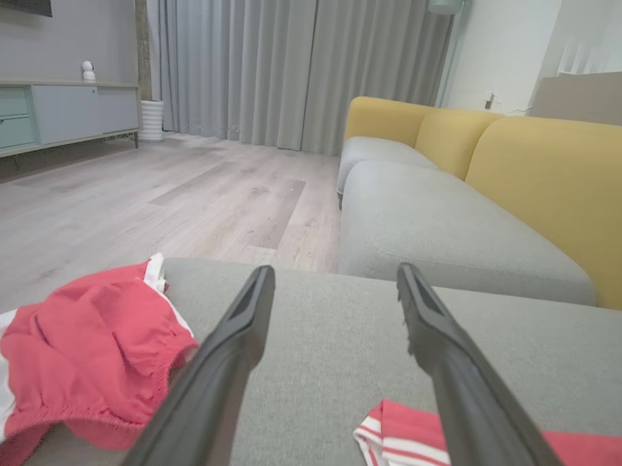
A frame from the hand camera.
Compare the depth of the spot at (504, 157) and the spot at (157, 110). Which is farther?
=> The spot at (157, 110) is the farther one.
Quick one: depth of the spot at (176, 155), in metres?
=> That's 2.82m.
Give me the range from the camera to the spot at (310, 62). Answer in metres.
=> The depth is 3.56m.
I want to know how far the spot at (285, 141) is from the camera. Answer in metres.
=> The camera is 3.88m from the spot at (285, 141).
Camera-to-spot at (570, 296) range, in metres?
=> Maybe 0.65m.
